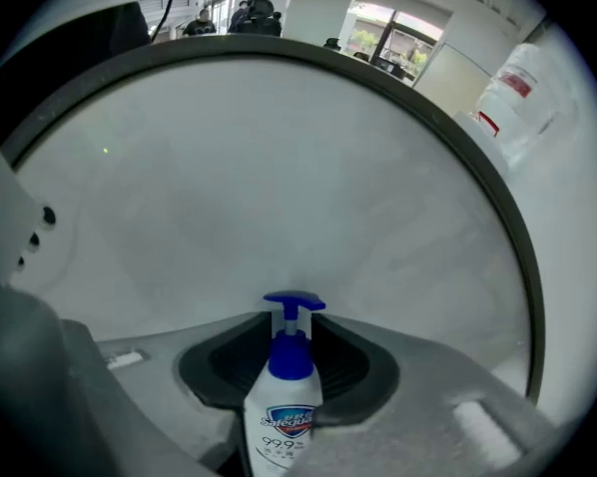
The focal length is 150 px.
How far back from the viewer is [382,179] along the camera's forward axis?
0.080m

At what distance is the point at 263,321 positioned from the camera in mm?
88

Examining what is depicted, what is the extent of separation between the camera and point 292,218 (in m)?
0.079

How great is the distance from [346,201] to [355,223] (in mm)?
13

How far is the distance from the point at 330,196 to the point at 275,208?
31mm

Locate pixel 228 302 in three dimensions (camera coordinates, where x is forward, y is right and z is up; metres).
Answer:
(0.082, -0.043, -0.040)

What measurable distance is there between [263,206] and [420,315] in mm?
140

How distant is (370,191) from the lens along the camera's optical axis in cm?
8.0

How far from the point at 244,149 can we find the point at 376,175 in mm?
76

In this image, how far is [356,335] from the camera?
0.068 m

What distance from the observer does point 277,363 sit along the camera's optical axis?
0.283ft

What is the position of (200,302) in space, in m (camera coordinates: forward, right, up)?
(0.079, -0.061, -0.041)

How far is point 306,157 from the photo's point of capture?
0.245ft

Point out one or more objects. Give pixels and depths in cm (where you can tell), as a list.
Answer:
- white sink basin (272, 183): 7.5 cm
- white soap bottle (289, 406)

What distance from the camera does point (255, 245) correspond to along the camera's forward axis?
0.079 meters
